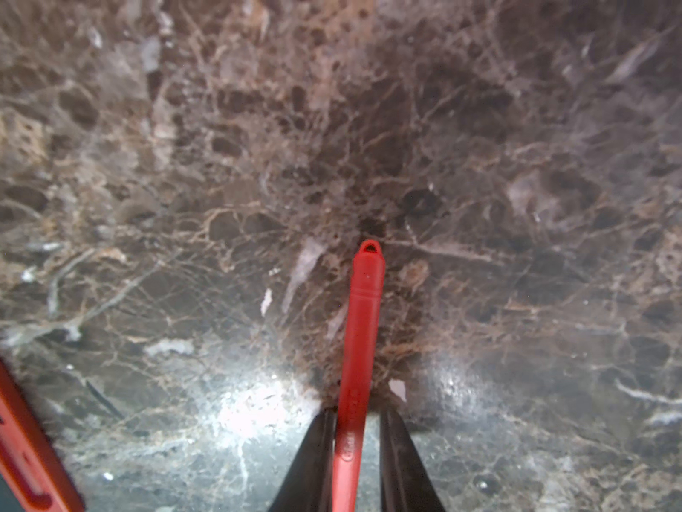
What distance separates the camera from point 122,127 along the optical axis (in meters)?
0.08

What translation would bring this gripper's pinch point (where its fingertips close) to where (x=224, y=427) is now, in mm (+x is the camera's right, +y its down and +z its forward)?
(-45, 2, 5)

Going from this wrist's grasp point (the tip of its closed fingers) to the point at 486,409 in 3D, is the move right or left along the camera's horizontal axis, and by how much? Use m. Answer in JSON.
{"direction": "right", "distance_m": 0.043}

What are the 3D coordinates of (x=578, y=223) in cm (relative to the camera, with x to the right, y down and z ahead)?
(6.7, -0.8, 7.8)

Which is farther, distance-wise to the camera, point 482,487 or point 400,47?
point 482,487

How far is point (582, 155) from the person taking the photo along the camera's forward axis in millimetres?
75

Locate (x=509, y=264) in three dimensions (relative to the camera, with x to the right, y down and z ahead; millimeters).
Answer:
(49, 2, 82)

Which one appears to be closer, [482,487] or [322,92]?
[322,92]

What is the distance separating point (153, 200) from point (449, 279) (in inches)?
3.50

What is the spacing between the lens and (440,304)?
0.09 metres

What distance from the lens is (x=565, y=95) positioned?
0.07 m

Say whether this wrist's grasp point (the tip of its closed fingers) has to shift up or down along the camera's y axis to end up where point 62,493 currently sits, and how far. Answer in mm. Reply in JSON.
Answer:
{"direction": "down", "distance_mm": 27}

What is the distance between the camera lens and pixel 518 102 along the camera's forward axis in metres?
0.07

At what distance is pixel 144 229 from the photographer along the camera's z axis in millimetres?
88

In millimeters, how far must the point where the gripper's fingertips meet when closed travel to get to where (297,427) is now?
20

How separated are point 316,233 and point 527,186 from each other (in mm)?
60

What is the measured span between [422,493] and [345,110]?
0.284ft

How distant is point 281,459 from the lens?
100 mm

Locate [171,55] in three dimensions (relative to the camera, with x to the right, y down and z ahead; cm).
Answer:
(-4.4, -4.9, 7.8)

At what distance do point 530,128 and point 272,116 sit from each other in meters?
0.07

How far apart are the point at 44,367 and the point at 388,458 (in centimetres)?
11.5

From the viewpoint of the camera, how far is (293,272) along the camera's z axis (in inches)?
3.43

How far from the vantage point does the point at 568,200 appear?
7.7 centimetres

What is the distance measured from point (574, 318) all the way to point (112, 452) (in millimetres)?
160
